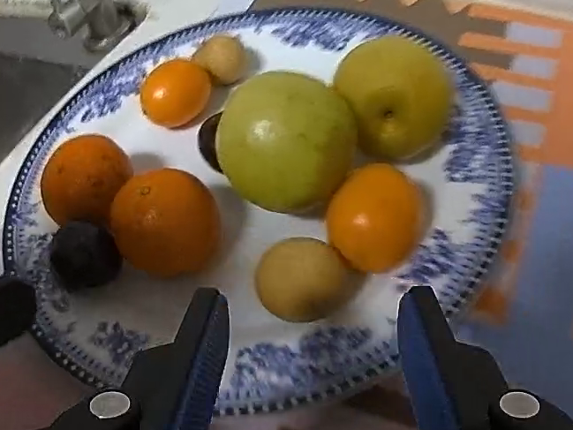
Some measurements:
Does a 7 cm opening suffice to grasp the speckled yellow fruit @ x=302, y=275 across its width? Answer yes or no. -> Yes.
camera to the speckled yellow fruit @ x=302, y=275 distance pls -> 16.9 cm.
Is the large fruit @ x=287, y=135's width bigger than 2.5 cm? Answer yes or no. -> Yes.
